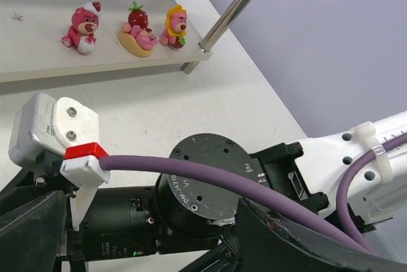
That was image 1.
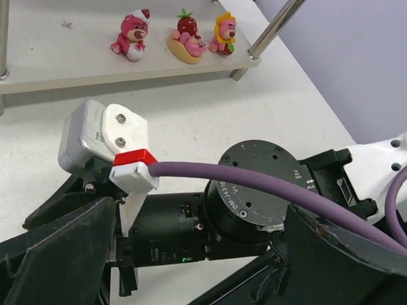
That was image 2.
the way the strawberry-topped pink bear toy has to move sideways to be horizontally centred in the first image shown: right.
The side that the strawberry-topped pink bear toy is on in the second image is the left.
